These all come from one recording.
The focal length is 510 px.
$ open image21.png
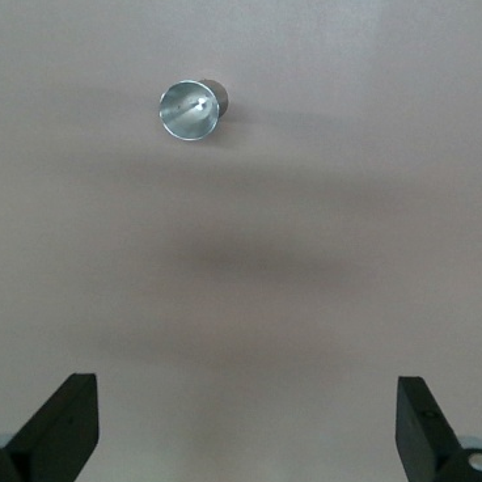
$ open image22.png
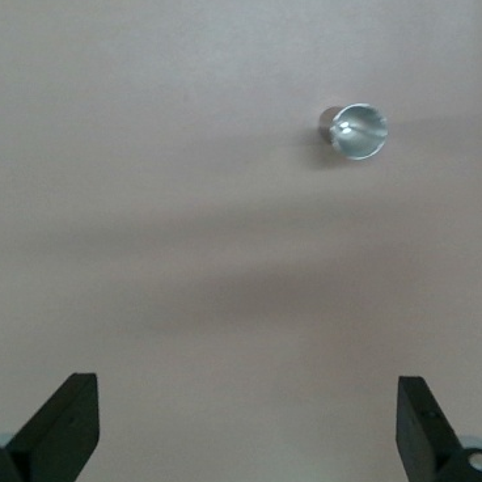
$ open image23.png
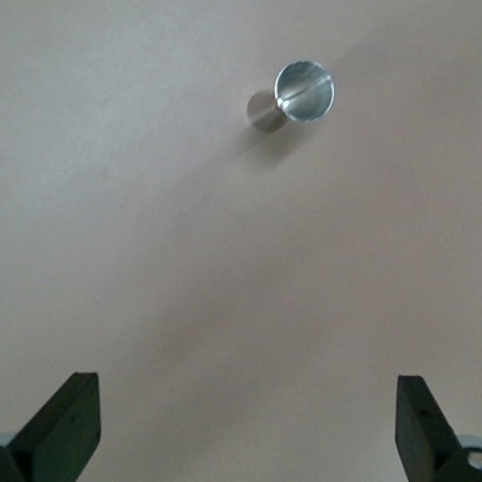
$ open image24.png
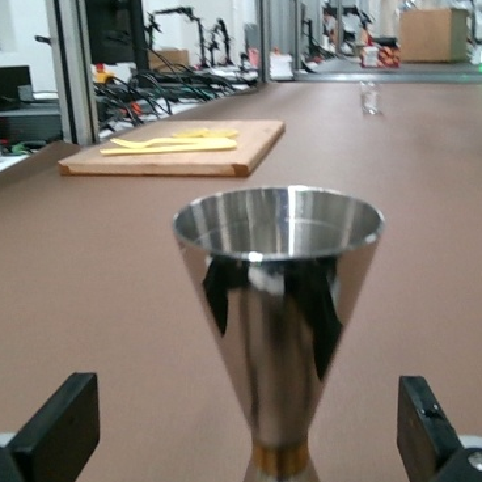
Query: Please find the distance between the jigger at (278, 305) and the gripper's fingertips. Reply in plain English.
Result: The jigger at (278, 305) sits 0.062m from the gripper's fingertips.
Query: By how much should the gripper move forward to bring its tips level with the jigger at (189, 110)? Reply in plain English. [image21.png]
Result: In the gripper's forward direction, the gap from the tips to the jigger at (189, 110) measures 0.255m.
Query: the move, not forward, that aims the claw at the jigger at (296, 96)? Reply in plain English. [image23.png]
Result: In the wrist camera view, aligning the jaws with the jigger at (296, 96) takes a move of 0.021m to the right and 0.116m up.
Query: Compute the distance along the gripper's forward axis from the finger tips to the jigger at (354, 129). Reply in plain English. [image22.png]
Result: Projected onto the approach axis, the distance from the fingertips to the jigger at (354, 129) comes to 0.291m.
